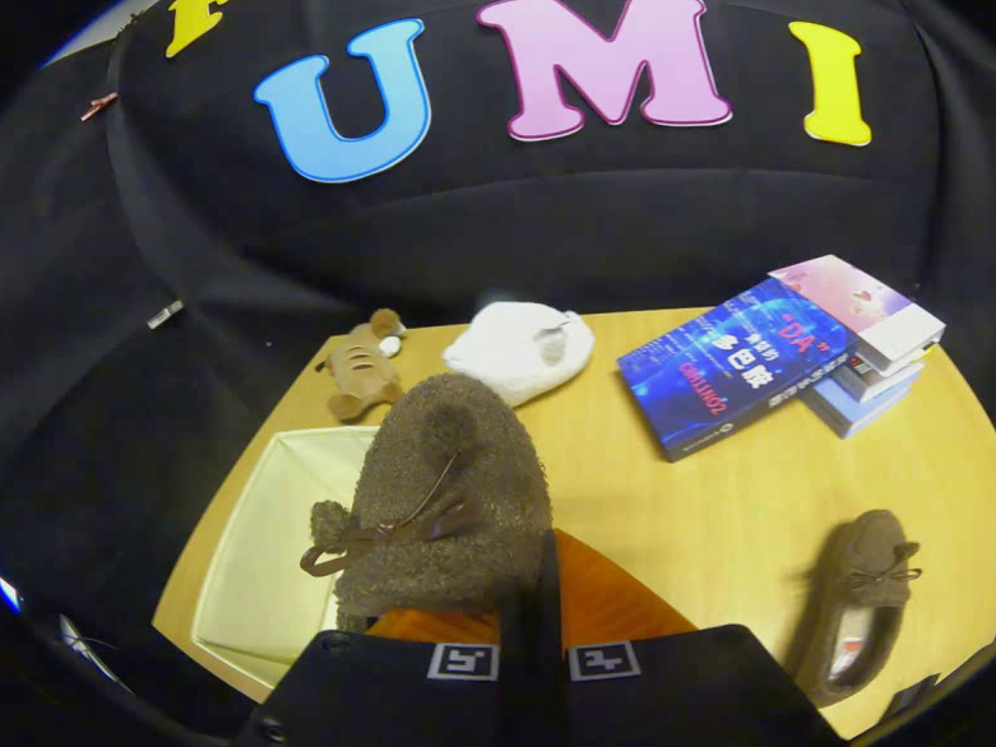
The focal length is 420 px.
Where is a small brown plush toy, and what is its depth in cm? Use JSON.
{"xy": [361, 367], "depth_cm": 64.4}
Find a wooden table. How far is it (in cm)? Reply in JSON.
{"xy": [730, 501], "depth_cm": 38.0}
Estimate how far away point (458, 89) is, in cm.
52.0
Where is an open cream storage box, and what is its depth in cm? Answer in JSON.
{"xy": [256, 566], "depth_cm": 28.3}
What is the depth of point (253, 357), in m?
0.948
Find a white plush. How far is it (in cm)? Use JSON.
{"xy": [522, 349], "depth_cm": 51.1}
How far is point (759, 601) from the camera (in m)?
0.283
